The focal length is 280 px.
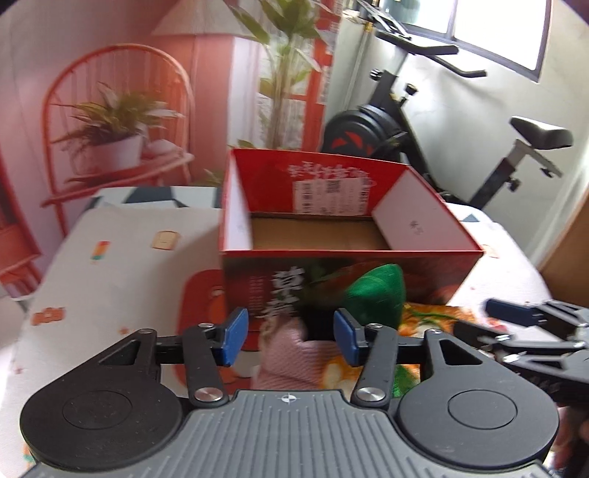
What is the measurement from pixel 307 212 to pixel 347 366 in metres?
0.302

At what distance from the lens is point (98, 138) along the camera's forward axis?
0.516 metres

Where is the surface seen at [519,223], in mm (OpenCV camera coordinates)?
(1007, -110, 889)

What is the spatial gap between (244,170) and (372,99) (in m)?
0.893

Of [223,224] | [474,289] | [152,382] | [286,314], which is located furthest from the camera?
[474,289]

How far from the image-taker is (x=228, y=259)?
22.7 cm

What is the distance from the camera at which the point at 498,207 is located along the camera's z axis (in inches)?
37.31

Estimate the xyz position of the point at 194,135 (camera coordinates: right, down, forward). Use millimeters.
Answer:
(-268, -321, 698)

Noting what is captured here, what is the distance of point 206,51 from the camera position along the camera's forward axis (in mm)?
548

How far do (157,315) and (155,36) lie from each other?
0.616m

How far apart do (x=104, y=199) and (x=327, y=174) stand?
450 mm

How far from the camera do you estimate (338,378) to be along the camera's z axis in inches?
8.35

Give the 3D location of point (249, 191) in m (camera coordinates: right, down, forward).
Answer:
(-0.065, -0.093, 0.433)

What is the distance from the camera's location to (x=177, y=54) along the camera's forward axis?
1.676 feet

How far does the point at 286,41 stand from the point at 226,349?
0.855 meters

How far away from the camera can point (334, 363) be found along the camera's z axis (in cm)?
22.1

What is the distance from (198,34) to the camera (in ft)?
1.641

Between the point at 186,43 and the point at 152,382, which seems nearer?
the point at 152,382

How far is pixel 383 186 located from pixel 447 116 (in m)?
0.929

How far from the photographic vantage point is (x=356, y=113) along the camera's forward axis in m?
1.087

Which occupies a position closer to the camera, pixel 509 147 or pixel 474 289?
pixel 474 289

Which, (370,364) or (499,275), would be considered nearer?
(370,364)

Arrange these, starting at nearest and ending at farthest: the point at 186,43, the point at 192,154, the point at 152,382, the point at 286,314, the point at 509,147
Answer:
the point at 152,382 < the point at 286,314 < the point at 186,43 < the point at 192,154 < the point at 509,147
